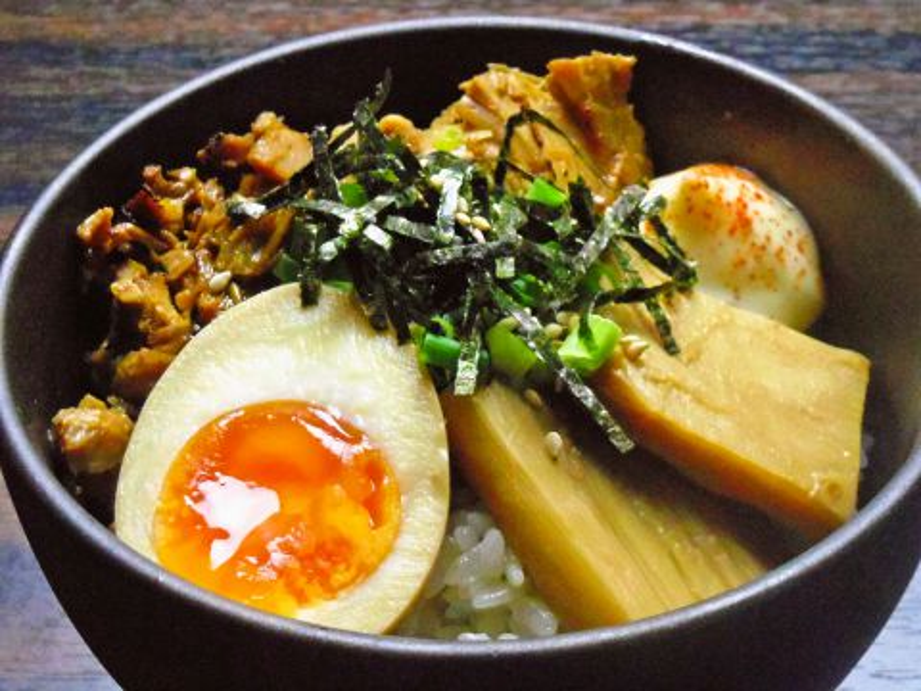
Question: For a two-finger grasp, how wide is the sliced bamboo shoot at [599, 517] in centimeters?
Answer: ~2.3 cm.

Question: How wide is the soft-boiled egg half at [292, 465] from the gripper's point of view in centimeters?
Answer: ~4.4 cm.

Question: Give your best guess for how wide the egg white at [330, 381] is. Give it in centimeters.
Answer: ~4.3 cm.

